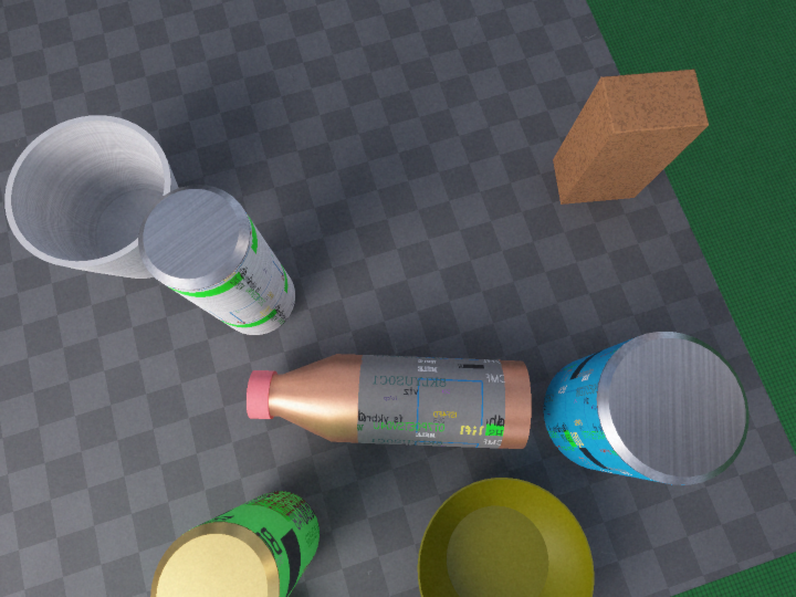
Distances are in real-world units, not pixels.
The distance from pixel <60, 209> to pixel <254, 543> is 262 mm.
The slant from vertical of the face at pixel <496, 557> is 90 degrees.
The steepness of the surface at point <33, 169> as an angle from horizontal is 80 degrees.
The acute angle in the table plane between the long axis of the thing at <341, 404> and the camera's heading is 89 degrees.
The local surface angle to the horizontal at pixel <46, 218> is 79 degrees.
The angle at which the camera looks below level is 77 degrees.
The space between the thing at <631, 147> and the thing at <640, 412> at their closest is 114 mm.
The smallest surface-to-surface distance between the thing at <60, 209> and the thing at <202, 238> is 22 mm.
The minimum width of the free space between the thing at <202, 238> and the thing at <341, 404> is 27 mm.
